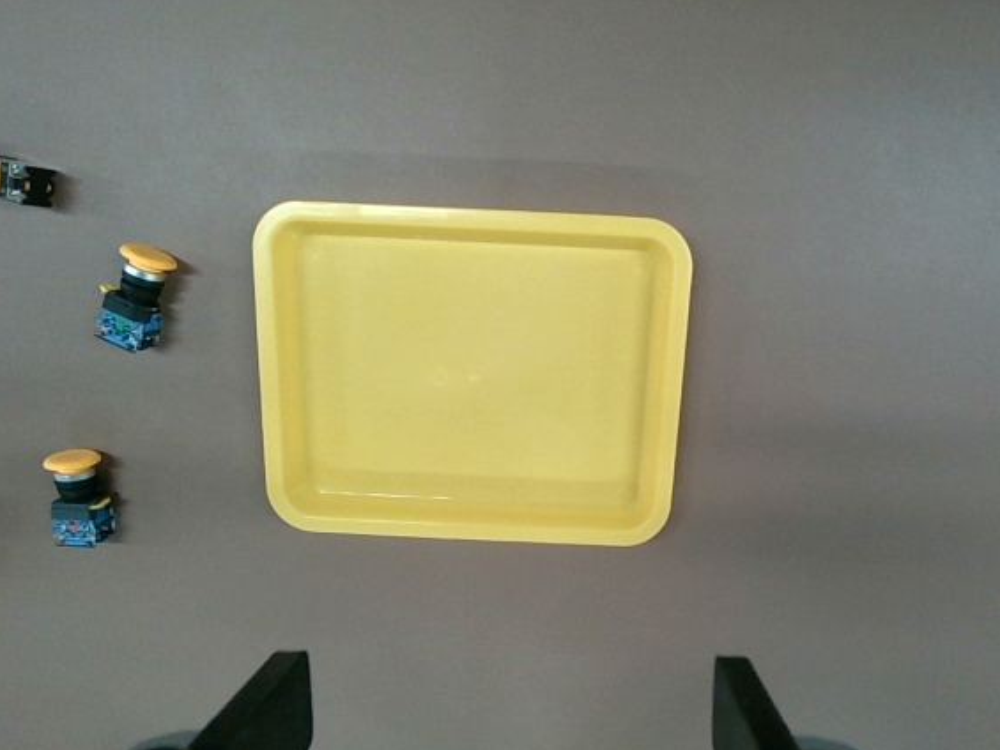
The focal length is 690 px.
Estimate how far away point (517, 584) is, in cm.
60.8
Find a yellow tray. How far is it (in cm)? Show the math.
Pixel: (475, 218)
Edges: (258, 365), (681, 383)
Size in pixels = √((681 - 258)² + (383 - 365)²) = 423 px
Physical size ≈ 33.4 cm
Distance from the camera = focal length × physical size / size in pixels = 690 × 33.4 / 423 = 54.5 cm
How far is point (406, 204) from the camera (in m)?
0.534
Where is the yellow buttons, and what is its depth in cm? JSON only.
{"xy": [78, 496], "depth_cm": 56.7}
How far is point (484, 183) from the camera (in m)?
0.529
